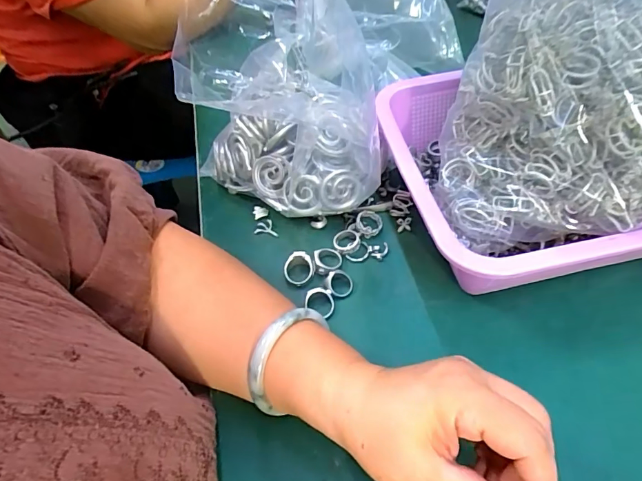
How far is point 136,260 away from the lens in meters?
0.256

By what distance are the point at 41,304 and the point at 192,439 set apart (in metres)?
0.095

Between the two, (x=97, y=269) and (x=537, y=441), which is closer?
(x=537, y=441)

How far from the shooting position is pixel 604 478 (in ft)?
0.814

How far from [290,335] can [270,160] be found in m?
0.178

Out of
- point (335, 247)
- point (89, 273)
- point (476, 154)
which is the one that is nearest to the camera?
point (89, 273)

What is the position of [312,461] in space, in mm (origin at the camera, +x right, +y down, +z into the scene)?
(-5, 141, 271)

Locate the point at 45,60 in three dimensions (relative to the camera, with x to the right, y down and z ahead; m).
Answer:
(-0.441, -0.289, 0.712)

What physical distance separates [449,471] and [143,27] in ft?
2.104

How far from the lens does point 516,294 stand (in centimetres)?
32.6

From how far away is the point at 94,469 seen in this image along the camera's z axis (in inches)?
6.60

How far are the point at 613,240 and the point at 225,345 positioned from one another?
252 millimetres

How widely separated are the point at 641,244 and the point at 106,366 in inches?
12.10

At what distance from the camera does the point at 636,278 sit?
1.086ft

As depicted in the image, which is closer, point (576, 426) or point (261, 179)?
point (576, 426)

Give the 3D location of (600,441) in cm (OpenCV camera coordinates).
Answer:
(17.9, 12.8, 26.1)

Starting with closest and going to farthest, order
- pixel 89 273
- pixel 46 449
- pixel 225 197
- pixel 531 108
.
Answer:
pixel 46 449, pixel 89 273, pixel 531 108, pixel 225 197

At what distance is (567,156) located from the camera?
0.863 ft

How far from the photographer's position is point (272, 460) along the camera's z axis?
0.272 metres

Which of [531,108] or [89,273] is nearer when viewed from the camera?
[89,273]

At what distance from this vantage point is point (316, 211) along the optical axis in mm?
381

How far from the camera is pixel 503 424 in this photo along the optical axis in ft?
0.610

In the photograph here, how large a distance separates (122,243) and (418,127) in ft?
0.942
